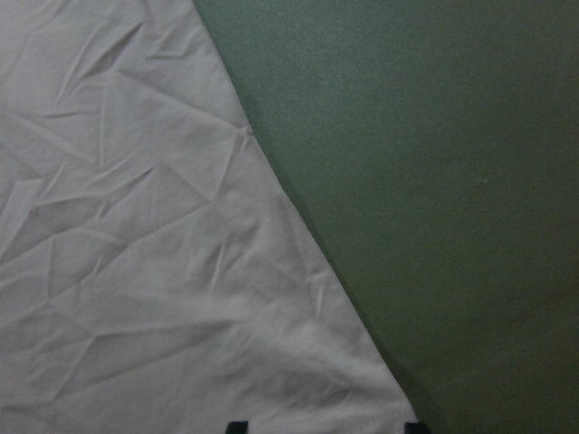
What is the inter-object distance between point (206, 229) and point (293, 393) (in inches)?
3.02

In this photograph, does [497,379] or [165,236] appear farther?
[165,236]

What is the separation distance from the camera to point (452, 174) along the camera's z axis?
0.173 metres

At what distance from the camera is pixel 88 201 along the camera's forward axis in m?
0.193

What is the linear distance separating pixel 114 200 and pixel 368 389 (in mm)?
137

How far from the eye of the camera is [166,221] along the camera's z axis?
18.6cm

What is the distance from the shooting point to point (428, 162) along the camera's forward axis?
0.574 ft

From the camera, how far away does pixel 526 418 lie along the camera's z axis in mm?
152

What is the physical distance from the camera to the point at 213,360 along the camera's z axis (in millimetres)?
172

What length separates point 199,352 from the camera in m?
0.174

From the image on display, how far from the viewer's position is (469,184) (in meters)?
0.171

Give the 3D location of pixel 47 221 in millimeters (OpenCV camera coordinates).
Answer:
(-113, 3, 195)

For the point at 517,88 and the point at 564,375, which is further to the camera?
the point at 517,88

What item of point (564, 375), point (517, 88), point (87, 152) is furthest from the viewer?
point (87, 152)

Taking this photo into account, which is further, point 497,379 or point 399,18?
point 399,18

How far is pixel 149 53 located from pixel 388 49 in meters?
0.113

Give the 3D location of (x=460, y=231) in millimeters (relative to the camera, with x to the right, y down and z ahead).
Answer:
(68, 6, 168)

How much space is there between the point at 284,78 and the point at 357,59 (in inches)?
1.34

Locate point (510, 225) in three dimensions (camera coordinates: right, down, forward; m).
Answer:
(0.087, 0.004, 0.166)

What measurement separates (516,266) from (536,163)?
0.141 feet

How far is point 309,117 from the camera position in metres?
0.186

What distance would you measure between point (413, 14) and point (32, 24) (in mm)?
192

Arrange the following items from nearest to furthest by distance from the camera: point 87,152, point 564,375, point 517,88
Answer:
1. point 564,375
2. point 517,88
3. point 87,152
